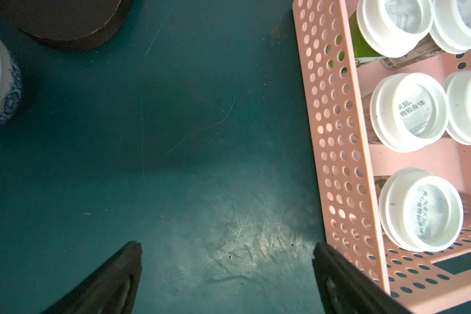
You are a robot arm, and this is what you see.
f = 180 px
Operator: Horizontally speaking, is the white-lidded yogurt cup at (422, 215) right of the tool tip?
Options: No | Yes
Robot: Yes
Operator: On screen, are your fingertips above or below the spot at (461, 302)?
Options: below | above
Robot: above
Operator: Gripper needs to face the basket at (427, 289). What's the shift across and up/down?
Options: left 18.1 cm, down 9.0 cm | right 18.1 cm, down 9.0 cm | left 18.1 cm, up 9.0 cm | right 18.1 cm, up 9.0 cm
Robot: right 18.1 cm, down 9.0 cm
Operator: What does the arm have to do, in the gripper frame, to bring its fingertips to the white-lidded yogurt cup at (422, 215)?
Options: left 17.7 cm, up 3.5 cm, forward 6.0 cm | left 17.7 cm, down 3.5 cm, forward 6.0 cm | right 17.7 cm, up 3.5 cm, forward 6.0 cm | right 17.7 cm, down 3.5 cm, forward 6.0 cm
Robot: right 17.7 cm, down 3.5 cm, forward 6.0 cm
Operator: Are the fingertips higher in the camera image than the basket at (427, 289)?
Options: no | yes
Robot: yes
